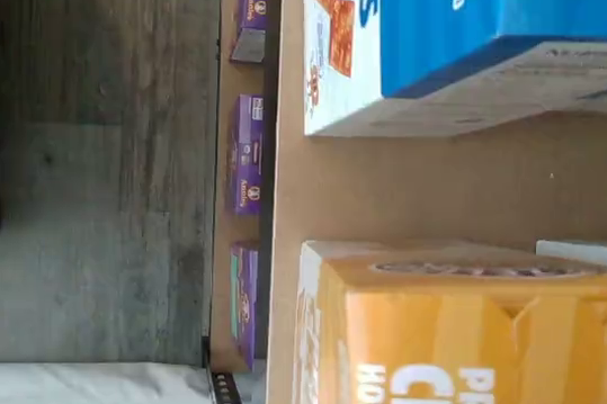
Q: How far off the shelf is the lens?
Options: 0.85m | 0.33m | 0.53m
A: 0.33m
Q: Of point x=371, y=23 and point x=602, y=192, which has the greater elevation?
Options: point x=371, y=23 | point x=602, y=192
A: point x=371, y=23
